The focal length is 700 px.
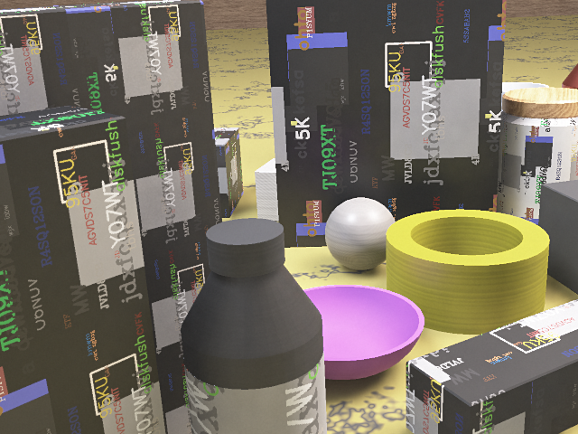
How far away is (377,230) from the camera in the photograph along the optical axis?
0.523m

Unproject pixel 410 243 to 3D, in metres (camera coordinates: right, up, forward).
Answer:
(0.082, -0.018, 0.471)

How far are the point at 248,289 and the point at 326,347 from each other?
0.599 ft

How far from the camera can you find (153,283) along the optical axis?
0.315m

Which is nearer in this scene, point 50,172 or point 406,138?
point 50,172

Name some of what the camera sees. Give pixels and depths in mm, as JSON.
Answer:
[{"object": "jar", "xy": [542, 145], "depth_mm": 573}, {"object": "bowl", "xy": [365, 328], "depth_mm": 449}, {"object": "bottle", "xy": [253, 339], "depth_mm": 258}]

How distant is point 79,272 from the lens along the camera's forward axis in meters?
0.236

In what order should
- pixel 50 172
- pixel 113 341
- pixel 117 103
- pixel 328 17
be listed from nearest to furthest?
pixel 50 172, pixel 113 341, pixel 117 103, pixel 328 17

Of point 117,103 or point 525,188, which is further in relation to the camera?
point 525,188

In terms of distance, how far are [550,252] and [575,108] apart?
0.426ft

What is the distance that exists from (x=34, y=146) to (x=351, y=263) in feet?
1.133

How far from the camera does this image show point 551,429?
34.2 centimetres

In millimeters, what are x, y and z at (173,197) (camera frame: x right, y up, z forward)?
(-51, 9, 310)

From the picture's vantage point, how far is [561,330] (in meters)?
0.366

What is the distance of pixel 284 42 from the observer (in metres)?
0.550

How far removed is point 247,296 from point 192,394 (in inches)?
1.92

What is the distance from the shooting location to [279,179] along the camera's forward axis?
587 mm

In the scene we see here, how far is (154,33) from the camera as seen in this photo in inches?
11.32
